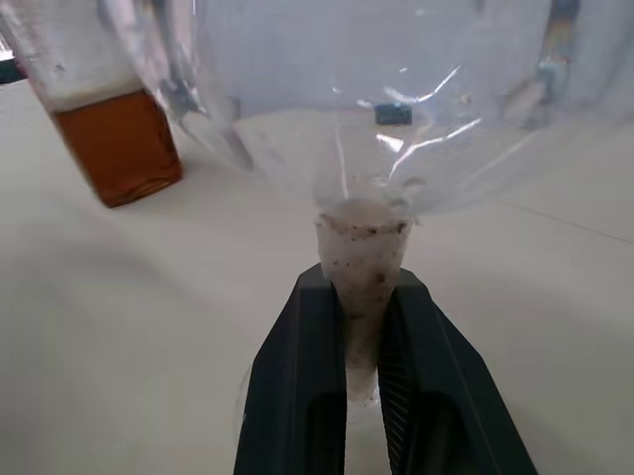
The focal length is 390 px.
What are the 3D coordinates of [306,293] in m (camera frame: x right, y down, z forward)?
(-0.001, 0.010, 0.073)

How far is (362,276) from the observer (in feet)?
0.23

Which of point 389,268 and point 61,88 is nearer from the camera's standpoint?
point 389,268

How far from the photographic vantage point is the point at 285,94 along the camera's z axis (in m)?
0.08

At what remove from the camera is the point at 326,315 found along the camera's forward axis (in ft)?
0.23

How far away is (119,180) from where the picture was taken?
0.24 metres

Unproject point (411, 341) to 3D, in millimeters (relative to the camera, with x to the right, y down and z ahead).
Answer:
(17, 17, 65)

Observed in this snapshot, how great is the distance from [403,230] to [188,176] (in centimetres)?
23.6

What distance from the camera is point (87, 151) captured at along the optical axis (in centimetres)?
22.4

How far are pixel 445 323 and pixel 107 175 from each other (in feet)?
0.75

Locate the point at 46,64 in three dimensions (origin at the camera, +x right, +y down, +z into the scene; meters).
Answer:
(-0.135, -0.089, 0.196)

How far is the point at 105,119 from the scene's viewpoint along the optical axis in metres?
0.22

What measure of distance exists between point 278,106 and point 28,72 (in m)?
0.19

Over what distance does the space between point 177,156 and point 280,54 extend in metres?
0.21

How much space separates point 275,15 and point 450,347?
6.5cm

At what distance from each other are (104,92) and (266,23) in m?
0.19

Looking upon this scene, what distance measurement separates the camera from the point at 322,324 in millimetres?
67

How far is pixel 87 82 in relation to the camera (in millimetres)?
209

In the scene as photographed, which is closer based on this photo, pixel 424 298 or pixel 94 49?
pixel 424 298

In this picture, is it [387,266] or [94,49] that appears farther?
[94,49]

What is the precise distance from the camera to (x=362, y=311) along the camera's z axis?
75 mm
